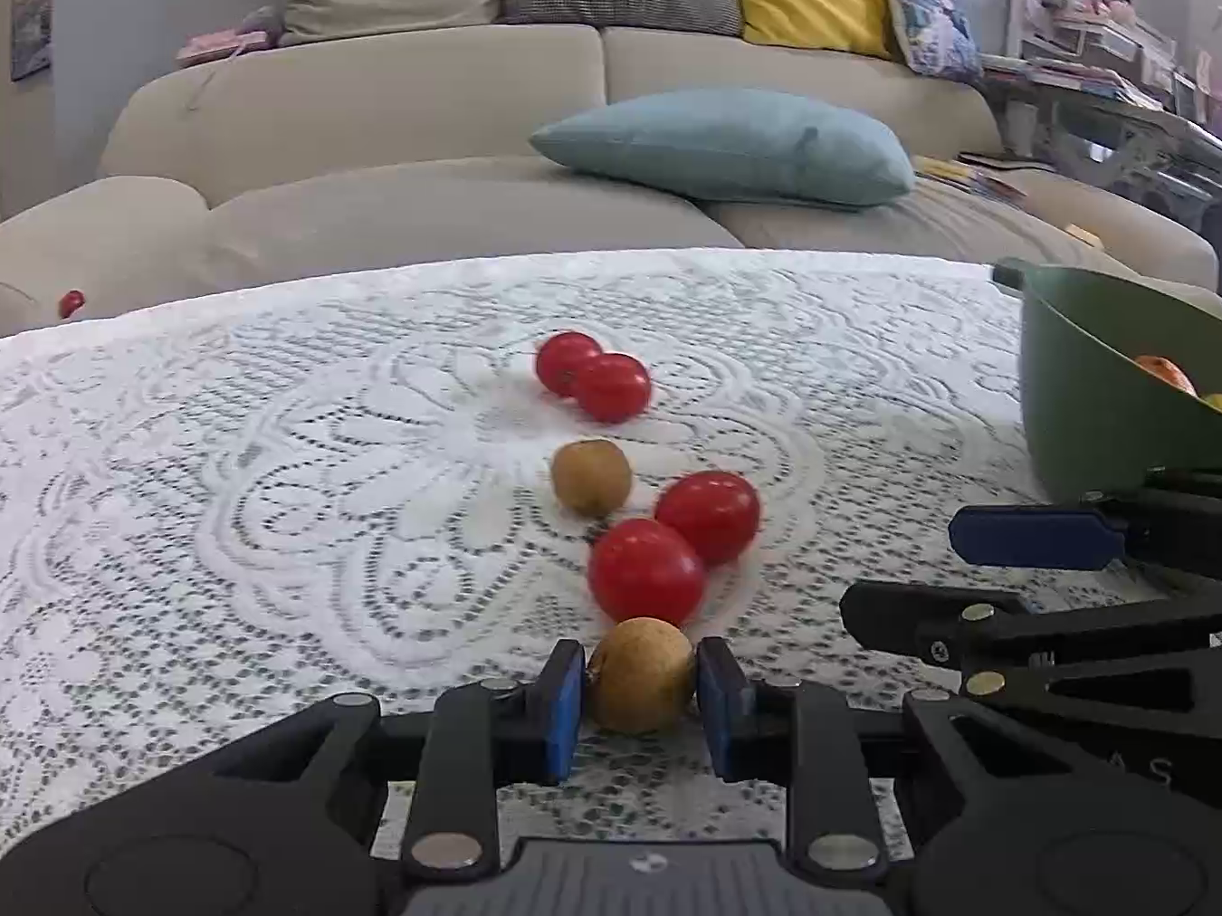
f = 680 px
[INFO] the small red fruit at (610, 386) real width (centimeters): 3.2
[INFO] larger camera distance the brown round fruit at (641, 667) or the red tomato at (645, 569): red tomato
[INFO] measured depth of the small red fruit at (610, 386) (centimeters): 27.4
